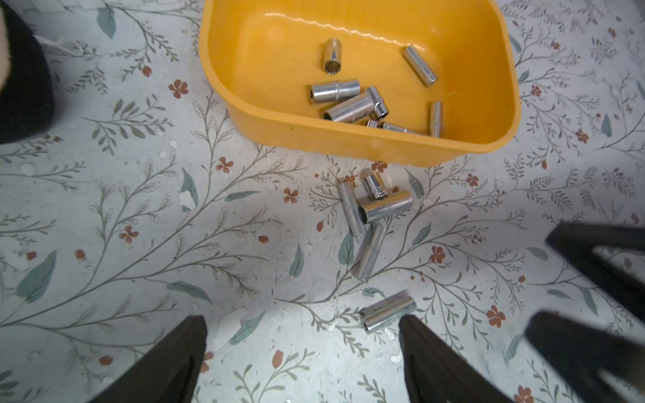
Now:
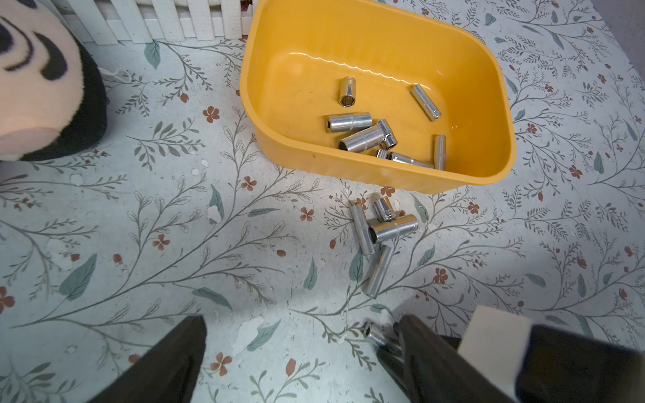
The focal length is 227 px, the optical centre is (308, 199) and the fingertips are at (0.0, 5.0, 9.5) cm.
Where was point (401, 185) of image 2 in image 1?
[393, 158]
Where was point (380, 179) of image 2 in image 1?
[370, 152]
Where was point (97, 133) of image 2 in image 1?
[40, 113]
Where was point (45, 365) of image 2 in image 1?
[7, 373]
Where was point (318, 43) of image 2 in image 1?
[296, 1]
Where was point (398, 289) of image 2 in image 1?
[392, 271]
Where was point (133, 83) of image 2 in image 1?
[86, 56]
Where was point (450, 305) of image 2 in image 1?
[448, 284]
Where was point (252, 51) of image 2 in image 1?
[214, 7]
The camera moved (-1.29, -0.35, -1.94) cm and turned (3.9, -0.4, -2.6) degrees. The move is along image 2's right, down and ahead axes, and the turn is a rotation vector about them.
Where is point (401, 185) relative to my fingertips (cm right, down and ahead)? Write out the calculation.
Match in image 1: (393, 158)
Lens distortion: small
With the camera's turn undone = (393, 158) rotated by (-3.9, 0.4, 2.6) degrees = (395, 178)
Parallax in y = 178 - 185 = -7 px, too small to triangulate
Depth: about 22.2 cm
Right of the camera = (x - centre x) * depth / focal length = (401 - 308) * 22.2 / 227 = 9.1 cm
Down from the camera = (y - centre y) * depth / focal length = (185 - 199) * 22.2 / 227 = -1.4 cm
From the fingertips = (right, down, depth) - fingertips = (9.1, -1.4, 22.2) - (0.0, 5.0, 9.5) = (9.1, -6.4, 12.7) cm
Between the fingers? no
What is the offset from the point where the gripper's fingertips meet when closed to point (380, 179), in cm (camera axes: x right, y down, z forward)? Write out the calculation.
Match in image 1: (370, 152)
Lens distortion: small
With the camera's turn undone = (370, 152) rotated by (-3.9, 0.4, 2.6) degrees = (373, 171)
Parallax in y = 171 - 179 = -8 px, too small to triangulate
Depth: about 21.2 cm
Right of the camera = (x - centre x) * depth / focal length = (380 - 308) * 21.2 / 227 = 6.7 cm
Down from the camera = (y - centre y) * depth / focal length = (179 - 199) * 21.2 / 227 = -1.9 cm
From the fingertips = (right, down, depth) - fingertips = (6.7, -1.9, 21.2) - (0.0, 5.0, 9.5) = (6.7, -6.9, 11.7) cm
Between the fingers? no
